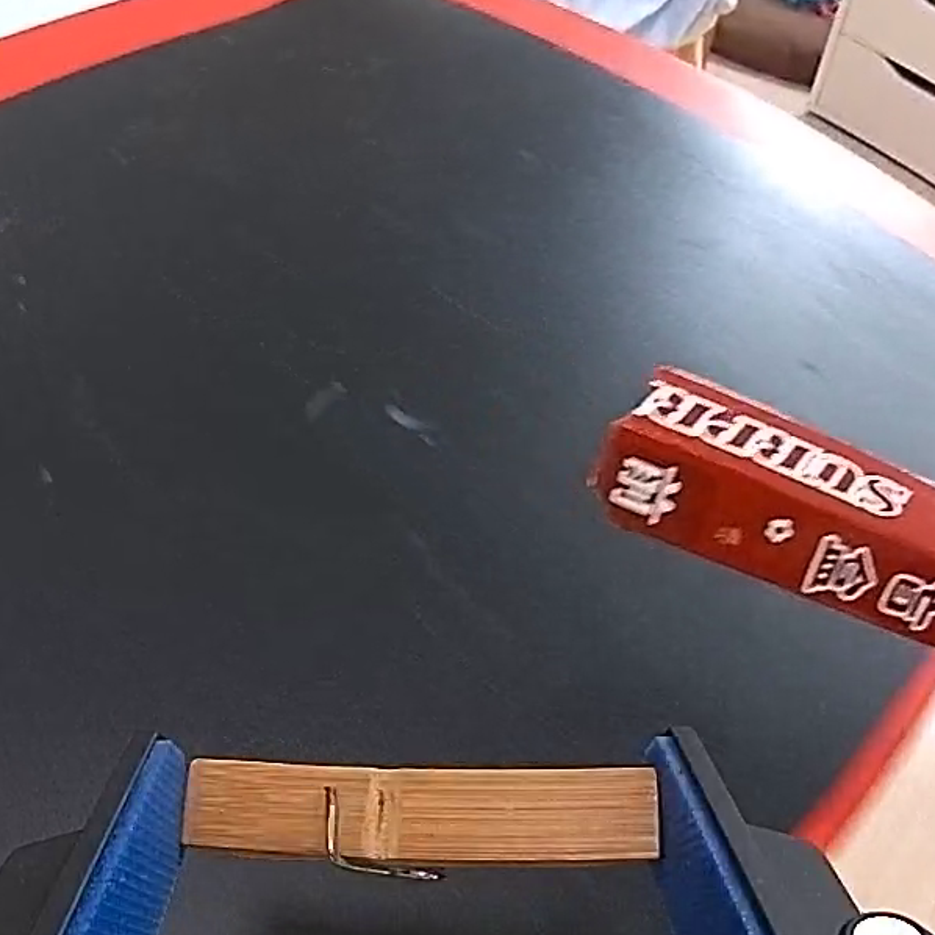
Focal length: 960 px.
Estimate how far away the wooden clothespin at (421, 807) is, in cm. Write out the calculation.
Actual size: about 1.3 cm
Edge pixels: (421, 768), (421, 870)
Size in the image = 870 - 768 = 102 px
Distance = focal length * actual size / size in the image = 960 * 1.3 / 102 = 12.2 cm
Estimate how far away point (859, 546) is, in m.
0.139
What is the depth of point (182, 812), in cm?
11.6
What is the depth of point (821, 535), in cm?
14.1
